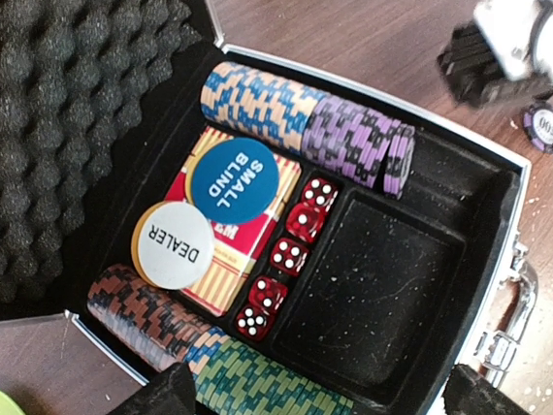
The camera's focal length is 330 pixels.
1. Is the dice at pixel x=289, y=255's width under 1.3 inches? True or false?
True
